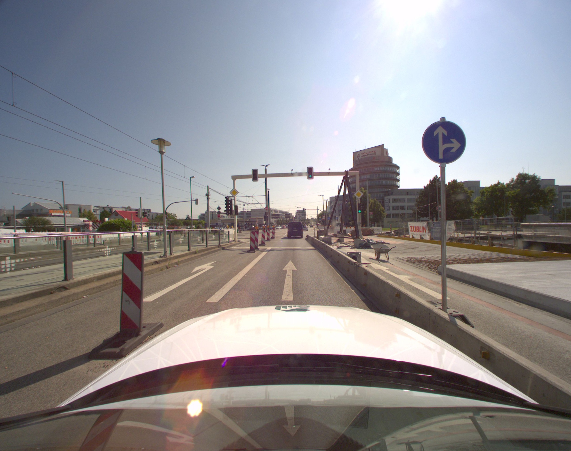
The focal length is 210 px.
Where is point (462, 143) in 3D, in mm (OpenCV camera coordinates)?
(2384, -1100, 2949)

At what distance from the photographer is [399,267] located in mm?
7883

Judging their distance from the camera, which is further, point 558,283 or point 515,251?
point 515,251

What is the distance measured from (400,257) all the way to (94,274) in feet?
36.2

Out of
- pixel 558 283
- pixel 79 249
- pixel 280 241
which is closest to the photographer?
pixel 558 283

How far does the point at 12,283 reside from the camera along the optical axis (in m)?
4.62

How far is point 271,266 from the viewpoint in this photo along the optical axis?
790 cm

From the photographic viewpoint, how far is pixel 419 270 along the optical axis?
737 cm

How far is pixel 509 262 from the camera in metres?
6.70

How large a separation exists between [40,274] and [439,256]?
45.9 feet

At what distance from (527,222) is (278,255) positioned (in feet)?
38.3

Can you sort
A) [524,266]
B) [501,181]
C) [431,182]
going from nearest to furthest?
[524,266], [431,182], [501,181]

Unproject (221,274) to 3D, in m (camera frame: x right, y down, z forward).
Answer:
(-2.13, 1.56, 6.75)

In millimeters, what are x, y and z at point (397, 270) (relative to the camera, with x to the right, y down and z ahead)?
(3535, 1508, 7026)

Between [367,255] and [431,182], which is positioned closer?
[367,255]

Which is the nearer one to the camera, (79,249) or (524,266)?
(524,266)

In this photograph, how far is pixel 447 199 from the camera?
57.2 m

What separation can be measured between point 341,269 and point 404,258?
14.3ft

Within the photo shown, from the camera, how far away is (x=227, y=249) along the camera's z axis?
13467 millimetres

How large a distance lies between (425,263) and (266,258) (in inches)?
262

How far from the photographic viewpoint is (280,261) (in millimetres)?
8942

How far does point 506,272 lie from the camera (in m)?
5.55

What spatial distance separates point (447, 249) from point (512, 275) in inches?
283
